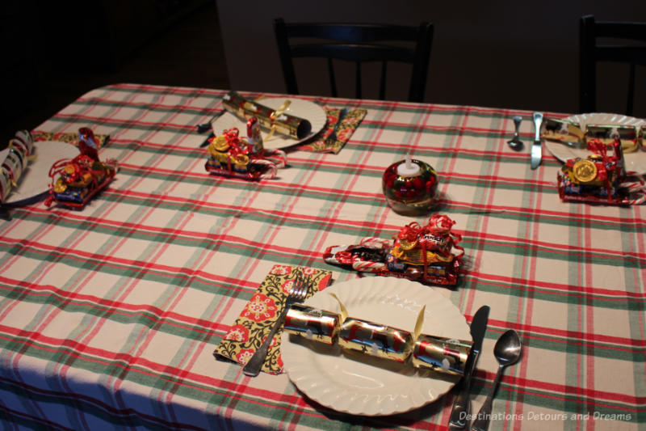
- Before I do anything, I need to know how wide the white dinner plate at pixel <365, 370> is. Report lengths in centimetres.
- 24.4 cm
